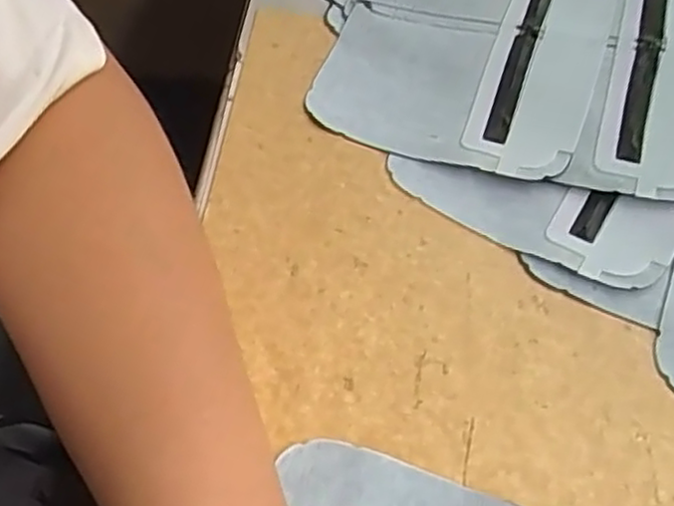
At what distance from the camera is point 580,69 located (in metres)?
0.346

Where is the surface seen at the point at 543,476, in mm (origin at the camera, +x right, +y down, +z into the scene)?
(72, 78, 253)

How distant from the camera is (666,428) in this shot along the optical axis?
0.266 meters

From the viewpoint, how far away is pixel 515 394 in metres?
0.272

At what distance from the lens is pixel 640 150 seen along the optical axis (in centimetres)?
33.0

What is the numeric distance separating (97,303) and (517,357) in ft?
0.513

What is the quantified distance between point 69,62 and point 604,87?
239mm

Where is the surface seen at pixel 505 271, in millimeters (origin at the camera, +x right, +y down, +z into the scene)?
(71, 8, 304)

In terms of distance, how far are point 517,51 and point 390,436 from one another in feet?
0.678

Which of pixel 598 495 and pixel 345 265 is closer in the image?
pixel 598 495

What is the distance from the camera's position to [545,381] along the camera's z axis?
27.5 centimetres

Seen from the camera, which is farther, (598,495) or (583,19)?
(583,19)

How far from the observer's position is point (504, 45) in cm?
36.0

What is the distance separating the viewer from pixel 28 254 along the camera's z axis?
0.764 ft

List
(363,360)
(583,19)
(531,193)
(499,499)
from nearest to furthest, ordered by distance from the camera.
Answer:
(499,499) < (363,360) < (531,193) < (583,19)

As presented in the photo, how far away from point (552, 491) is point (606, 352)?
6.3 cm

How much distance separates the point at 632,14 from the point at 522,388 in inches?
8.20

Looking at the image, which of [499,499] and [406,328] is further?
[406,328]

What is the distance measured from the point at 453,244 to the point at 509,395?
7.1cm

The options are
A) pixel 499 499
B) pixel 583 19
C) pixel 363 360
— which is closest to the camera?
pixel 499 499

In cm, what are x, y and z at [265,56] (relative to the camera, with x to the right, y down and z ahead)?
(-3.7, -10.1, 37.2)

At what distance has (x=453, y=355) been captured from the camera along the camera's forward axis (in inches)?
10.99

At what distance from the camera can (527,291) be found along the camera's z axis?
298 mm
